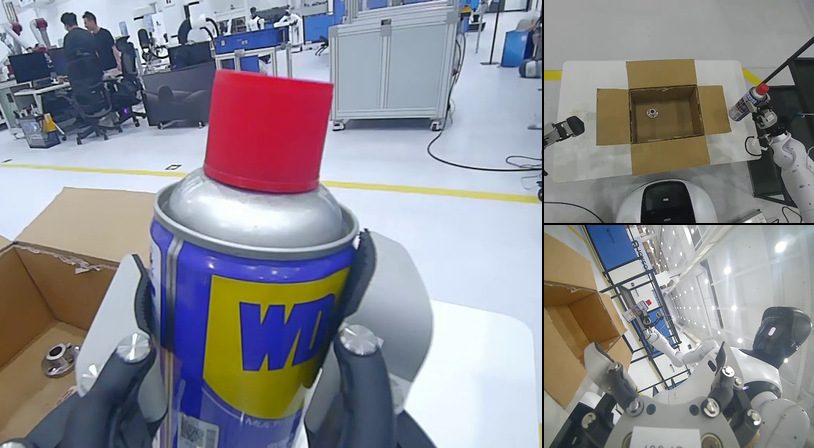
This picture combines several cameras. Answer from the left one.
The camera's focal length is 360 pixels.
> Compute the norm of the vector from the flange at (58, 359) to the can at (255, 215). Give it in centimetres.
Approximately 50.0 cm
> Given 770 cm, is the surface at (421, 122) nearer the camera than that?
Yes
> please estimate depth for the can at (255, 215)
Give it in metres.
Approximately 0.089 m
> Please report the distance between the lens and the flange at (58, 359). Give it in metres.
Approximately 0.447 m
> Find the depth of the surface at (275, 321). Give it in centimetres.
Approximately 8.9 cm
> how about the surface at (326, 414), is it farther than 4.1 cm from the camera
Yes
